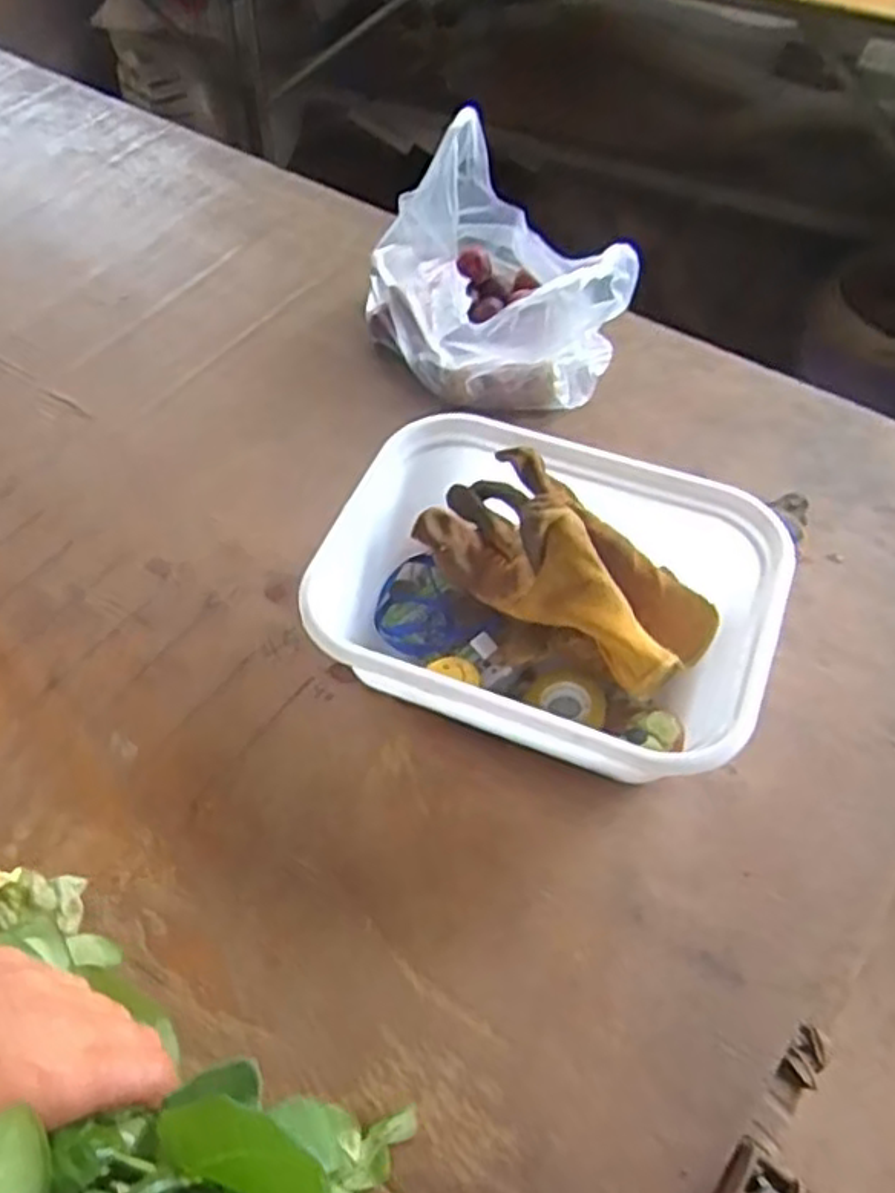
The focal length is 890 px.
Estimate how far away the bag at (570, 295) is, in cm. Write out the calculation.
Edges: (399, 200), (600, 379)
Real size ≈ 25.3 cm
Size in pixels = √((600 - 399)² + (379 - 200)²) = 269 px
Distance from the camera = focal length · real size / size in pixels = 890 · 25.3 / 269 = 83.7 cm
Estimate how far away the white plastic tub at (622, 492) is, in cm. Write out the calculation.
Edges: (329, 530), (771, 675)
Real size ≈ 34.1 cm
Size in pixels = √((771 - 329)² + (675 - 530)²) = 465 px
Distance from the camera = focal length · real size / size in pixels = 890 · 34.1 / 465 = 65.3 cm
